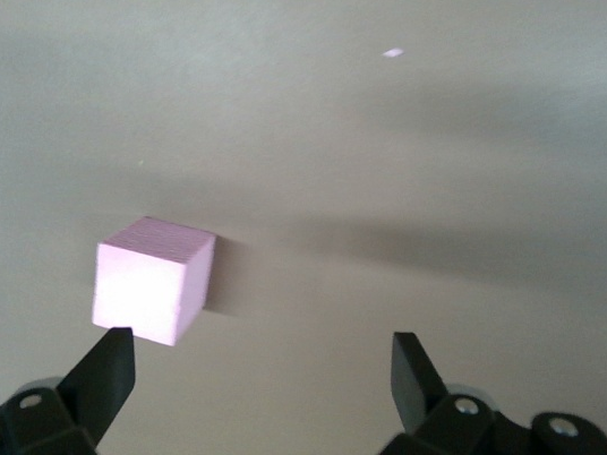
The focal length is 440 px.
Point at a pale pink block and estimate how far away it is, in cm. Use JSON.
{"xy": [153, 267], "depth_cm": 28.2}
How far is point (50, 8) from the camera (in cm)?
31.4
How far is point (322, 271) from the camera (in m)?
0.326
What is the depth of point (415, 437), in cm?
8.7
